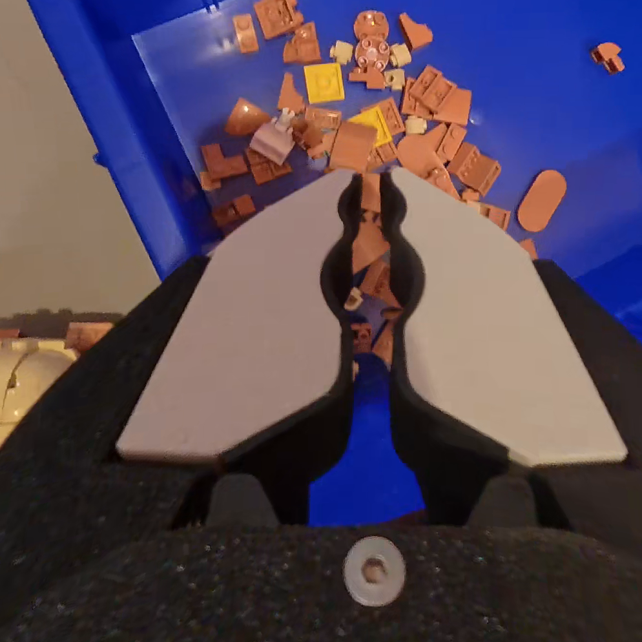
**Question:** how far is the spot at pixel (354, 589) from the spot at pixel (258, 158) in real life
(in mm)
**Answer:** 193mm

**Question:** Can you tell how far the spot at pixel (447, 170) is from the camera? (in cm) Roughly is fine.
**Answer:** 22cm

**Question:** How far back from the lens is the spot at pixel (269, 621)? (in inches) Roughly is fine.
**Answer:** 2in

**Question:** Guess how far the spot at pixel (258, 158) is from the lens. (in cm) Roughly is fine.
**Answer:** 22cm

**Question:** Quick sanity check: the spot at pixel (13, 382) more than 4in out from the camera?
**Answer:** Yep

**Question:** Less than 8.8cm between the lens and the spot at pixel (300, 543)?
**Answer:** Yep

